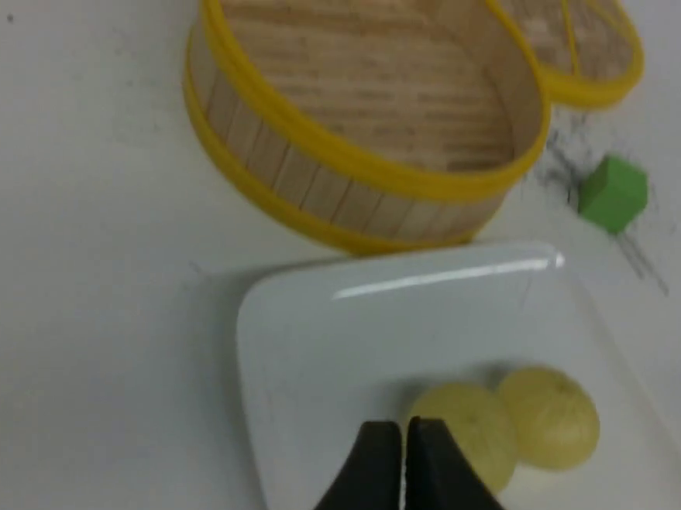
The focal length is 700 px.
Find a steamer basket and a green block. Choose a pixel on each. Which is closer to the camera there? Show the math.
Steamer basket: pixel (367, 101), depth ≈ 44.2 cm
Green block: pixel (615, 186), depth ≈ 49.1 cm
Depths: 44.2 < 49.1
Closer to the camera: steamer basket
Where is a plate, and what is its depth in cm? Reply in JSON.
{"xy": [367, 330], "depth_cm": 37.3}
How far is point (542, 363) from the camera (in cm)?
41.2
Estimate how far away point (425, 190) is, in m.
0.37
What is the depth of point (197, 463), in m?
0.30
